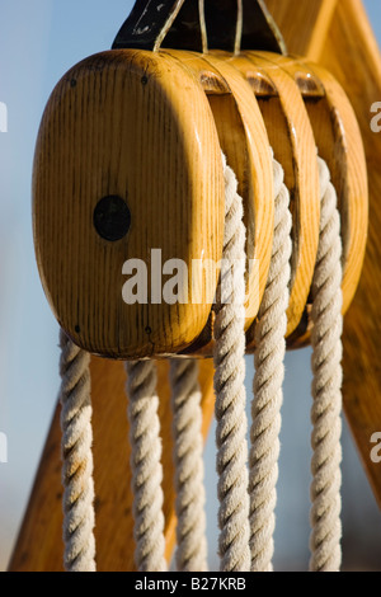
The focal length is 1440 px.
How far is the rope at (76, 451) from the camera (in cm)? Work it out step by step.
Endpoints: (73, 343), (79, 571)
True size ≈ 15.3 cm
Apparent size = sqrt((79 - 73)^2 + (571 - 343)^2) = 228 px
Distance = focal length * true size / apparent size = 1440 * 15.3 / 228 = 96.6 cm
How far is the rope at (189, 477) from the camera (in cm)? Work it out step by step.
Endpoints: (185, 359), (193, 571)
True size ≈ 15.5 cm
Apparent size = sqrt((193 - 185)^2 + (571 - 359)^2) = 212 px
Distance = focal length * true size / apparent size = 1440 * 15.5 / 212 = 105.3 cm
